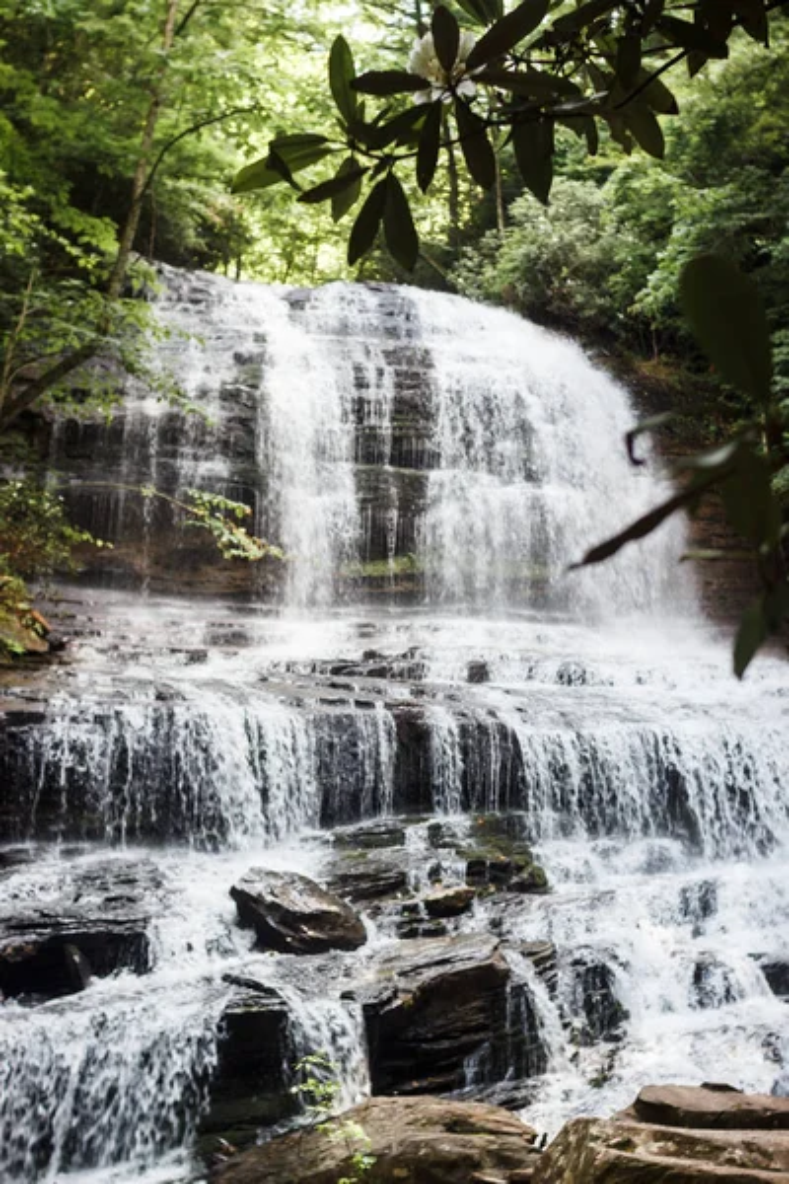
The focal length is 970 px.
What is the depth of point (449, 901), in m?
6.51
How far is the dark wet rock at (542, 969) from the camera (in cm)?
603.1
